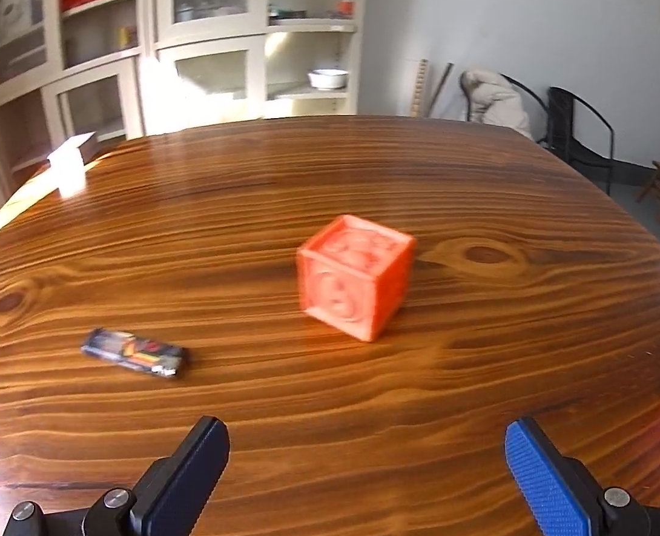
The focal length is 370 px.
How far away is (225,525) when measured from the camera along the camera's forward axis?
14.1 cm

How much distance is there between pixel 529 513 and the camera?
0.460ft

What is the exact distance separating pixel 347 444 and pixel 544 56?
2.555 m

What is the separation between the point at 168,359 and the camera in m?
0.207

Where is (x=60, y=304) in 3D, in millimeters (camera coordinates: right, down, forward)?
(-234, 22, 260)

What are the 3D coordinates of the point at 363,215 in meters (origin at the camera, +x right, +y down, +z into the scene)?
(0.032, -0.051, 0.360)

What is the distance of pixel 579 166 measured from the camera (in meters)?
2.366

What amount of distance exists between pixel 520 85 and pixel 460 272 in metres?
2.081

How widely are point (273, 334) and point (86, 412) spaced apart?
0.136m

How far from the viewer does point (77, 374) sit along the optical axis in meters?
0.206

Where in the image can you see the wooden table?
[360, 495]

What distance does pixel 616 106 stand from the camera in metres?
2.086

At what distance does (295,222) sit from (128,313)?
0.170 m

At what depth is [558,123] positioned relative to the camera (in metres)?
1.861

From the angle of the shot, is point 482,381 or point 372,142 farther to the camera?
point 372,142

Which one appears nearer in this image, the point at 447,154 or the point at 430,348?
the point at 430,348

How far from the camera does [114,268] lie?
297 mm

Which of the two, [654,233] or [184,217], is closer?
[184,217]

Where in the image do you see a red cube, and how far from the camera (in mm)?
(354, 277), 207 mm
